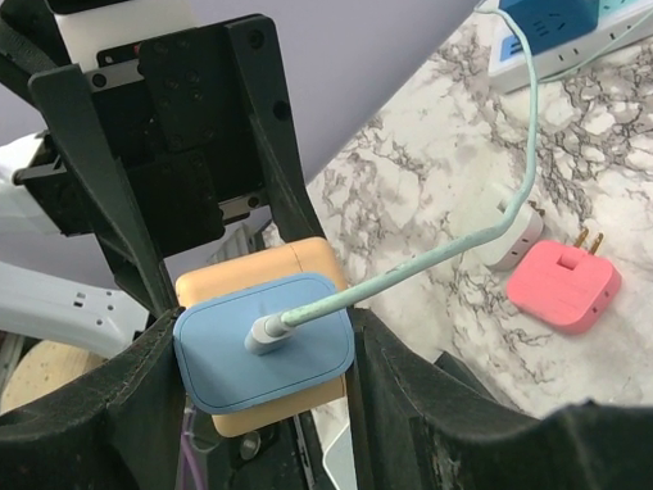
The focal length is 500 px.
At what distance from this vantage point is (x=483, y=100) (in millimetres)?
544

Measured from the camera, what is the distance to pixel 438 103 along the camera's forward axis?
60.0 cm

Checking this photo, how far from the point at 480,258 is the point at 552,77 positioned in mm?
200

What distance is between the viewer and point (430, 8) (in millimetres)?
687

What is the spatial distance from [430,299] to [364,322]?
1.108 feet

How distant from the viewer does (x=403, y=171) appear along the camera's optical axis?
580mm

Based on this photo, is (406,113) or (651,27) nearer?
(651,27)

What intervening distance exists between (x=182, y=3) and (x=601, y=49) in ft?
1.257

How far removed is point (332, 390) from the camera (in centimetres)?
14.9

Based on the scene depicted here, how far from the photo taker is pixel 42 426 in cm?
6.4

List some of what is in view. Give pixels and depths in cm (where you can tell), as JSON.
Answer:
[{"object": "pink adapter", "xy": [563, 282], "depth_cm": 35.6}, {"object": "white plug", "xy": [512, 235]}, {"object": "white power strip", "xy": [619, 28], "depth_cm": 43.2}]

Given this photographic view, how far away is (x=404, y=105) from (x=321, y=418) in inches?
15.62

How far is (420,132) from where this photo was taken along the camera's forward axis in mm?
595

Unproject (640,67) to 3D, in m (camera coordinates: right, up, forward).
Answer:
(0.257, 0.145, 0.425)

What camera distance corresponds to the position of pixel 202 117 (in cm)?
23.1

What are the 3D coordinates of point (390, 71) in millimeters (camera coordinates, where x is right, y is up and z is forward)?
(90, 245, 719)

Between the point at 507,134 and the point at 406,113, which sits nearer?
the point at 507,134

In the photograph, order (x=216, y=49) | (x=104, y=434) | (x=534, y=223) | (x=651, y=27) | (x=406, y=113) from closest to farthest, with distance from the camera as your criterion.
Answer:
(x=104, y=434), (x=216, y=49), (x=534, y=223), (x=651, y=27), (x=406, y=113)
